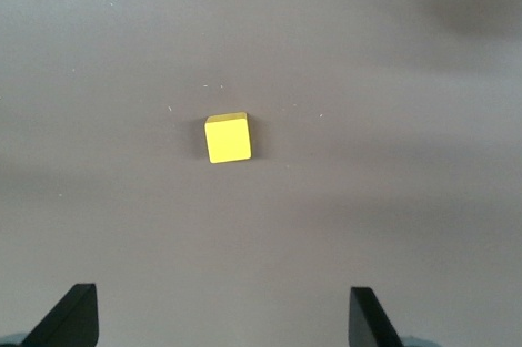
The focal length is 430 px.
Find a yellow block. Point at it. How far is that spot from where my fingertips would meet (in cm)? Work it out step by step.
Where the fingertips would meet: pixel (227, 297), depth ≈ 16.4 cm
Yellow block: pixel (227, 129), depth ≈ 50.5 cm
Forward = object depth − fingertip depth = 50.5 − 16.4 = 34.1 cm
Right of the fingertips ≈ -2.3 cm
Down from the fingertips ≈ -7.4 cm
Distance = √(forward² + right² + down²) = √(34.1² + (-2.3)² + (-7.4)²) = 35.0 cm
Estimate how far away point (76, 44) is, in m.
0.533
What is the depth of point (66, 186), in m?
0.577
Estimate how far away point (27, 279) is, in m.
0.611
